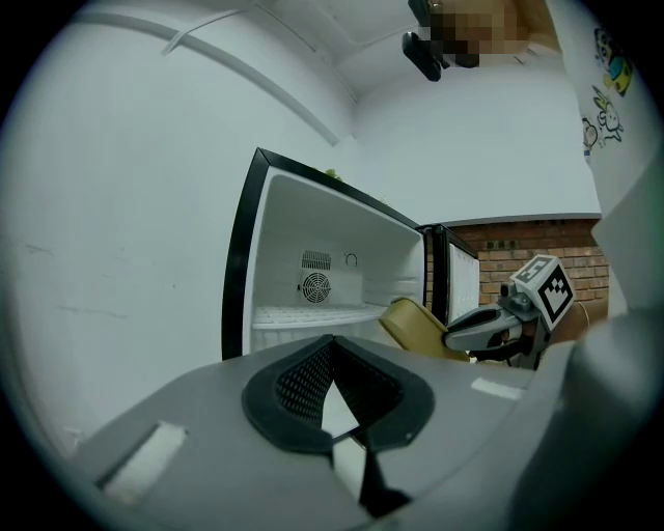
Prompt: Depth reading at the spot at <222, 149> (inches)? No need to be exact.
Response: Seen from the camera, the spot at <222, 149> lies at a depth of 18 inches.

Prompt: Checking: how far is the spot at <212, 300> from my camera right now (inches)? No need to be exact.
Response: The spot at <212, 300> has a depth from the camera of 18 inches.

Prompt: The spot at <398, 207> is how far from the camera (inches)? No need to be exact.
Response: The depth of the spot at <398, 207> is 34 inches.

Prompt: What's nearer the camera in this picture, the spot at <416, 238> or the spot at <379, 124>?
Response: Of the spot at <416, 238> and the spot at <379, 124>, the lower depth value goes to the spot at <416, 238>.

